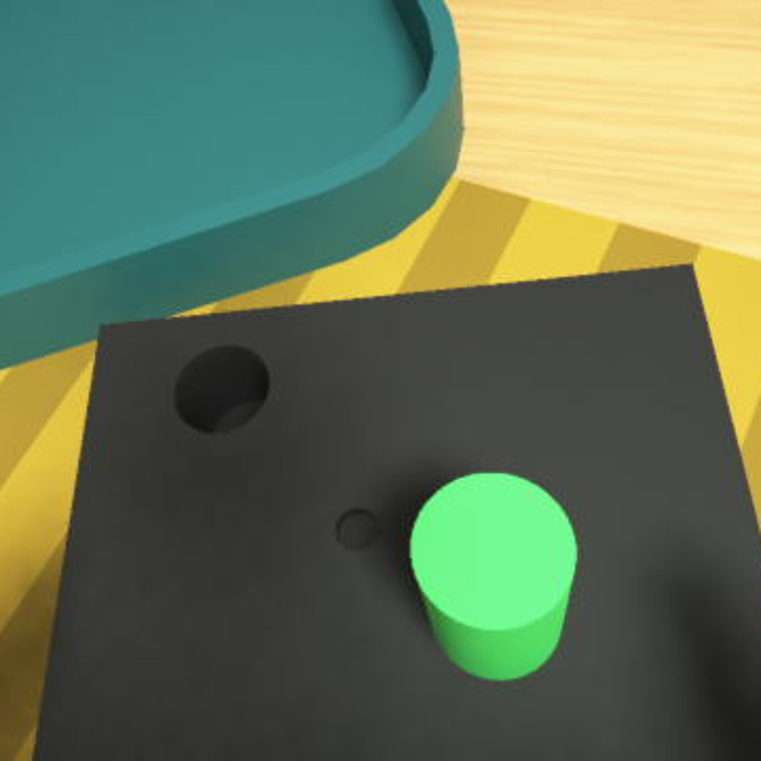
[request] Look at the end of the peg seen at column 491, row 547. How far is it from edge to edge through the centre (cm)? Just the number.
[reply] 2.2
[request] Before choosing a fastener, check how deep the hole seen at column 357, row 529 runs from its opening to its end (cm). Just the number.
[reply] 0.3
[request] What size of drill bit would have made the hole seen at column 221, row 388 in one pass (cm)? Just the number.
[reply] 2.1
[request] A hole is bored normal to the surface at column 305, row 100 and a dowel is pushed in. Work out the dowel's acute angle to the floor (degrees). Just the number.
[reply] 90
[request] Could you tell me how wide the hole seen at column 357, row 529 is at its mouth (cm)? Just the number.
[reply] 0.8
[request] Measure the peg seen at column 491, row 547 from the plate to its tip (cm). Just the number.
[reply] 3.6
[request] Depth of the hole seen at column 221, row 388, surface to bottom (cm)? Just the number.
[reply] 2.6
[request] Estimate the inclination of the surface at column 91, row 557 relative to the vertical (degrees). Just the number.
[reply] 90
